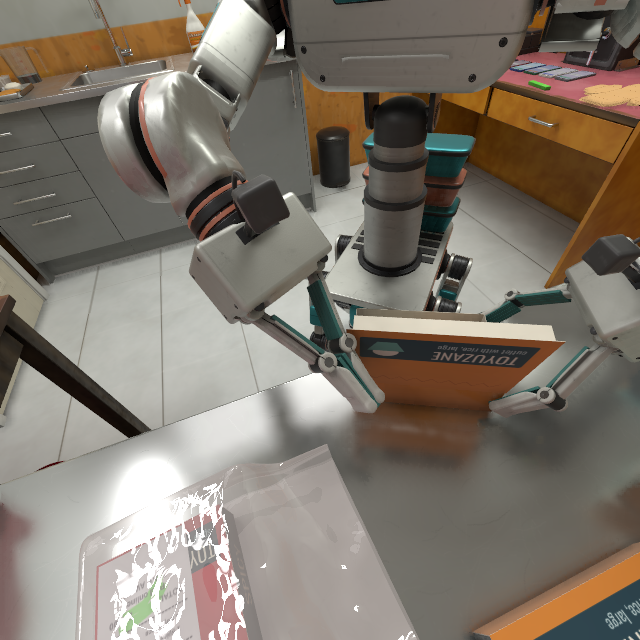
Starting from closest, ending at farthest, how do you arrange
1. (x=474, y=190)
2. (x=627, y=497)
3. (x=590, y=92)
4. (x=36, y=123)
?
1. (x=627, y=497)
2. (x=590, y=92)
3. (x=36, y=123)
4. (x=474, y=190)

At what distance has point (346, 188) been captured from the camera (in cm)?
251.2

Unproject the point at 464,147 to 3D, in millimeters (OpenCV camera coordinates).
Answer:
(387, -462, 853)

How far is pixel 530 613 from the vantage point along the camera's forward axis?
237 millimetres

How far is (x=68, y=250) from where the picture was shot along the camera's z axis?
1919mm

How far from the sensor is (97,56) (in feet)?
5.954

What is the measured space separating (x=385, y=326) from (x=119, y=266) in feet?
7.504

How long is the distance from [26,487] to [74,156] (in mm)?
1852

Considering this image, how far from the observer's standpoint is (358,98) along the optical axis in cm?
242.9

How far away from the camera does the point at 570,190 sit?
192.6 centimetres

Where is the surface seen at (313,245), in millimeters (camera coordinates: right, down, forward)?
(-5, -61, 261)

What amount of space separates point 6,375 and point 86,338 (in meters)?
1.191

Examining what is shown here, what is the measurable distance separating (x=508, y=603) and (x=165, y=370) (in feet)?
4.888

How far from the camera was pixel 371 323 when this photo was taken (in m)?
0.281

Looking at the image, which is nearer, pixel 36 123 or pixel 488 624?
pixel 488 624

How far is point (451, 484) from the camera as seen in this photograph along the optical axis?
1.120ft

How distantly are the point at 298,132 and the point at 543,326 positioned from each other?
2.019 m

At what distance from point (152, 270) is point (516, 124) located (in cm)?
212.9

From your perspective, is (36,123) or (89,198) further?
(89,198)

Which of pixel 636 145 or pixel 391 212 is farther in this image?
pixel 636 145

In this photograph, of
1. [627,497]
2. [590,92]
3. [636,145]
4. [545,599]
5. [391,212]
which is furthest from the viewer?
[590,92]

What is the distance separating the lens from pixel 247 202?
17.3cm

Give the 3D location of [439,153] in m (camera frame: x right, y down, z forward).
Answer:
(0.325, -0.453, 0.866)
